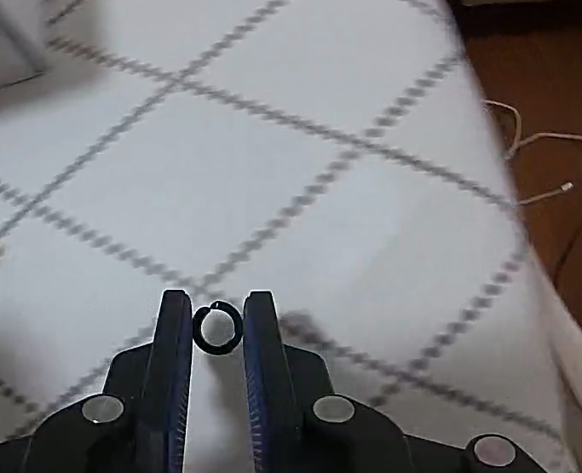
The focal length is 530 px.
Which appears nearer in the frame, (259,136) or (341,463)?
(341,463)

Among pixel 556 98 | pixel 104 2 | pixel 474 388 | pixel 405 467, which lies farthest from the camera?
pixel 556 98

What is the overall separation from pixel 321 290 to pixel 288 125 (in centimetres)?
5.0

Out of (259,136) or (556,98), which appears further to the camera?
(556,98)

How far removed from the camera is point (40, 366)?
0.467ft

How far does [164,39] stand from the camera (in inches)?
6.43

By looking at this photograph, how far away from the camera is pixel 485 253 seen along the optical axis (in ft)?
0.470

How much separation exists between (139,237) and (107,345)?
0.109ft

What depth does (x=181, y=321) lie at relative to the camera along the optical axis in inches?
4.11

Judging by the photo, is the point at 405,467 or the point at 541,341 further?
the point at 541,341

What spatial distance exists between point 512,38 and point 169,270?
25.21 inches

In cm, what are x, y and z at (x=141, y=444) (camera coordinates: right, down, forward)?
(-2.2, 3.2, 7.3)

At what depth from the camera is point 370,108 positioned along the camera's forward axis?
154 millimetres

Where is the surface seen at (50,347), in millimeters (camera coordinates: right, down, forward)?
(-70, 35, 143)

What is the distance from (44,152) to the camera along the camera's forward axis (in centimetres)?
15.7

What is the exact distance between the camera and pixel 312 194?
0.150 m

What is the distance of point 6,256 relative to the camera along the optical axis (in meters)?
0.150

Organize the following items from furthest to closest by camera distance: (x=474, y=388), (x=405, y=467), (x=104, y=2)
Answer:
(x=104, y=2) → (x=474, y=388) → (x=405, y=467)

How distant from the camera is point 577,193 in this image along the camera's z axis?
58.1cm

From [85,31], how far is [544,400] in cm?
19.2

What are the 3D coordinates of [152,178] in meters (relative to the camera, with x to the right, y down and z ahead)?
(-0.042, -0.017, 0.153)

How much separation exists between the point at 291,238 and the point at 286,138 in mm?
30

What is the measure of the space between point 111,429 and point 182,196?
90mm
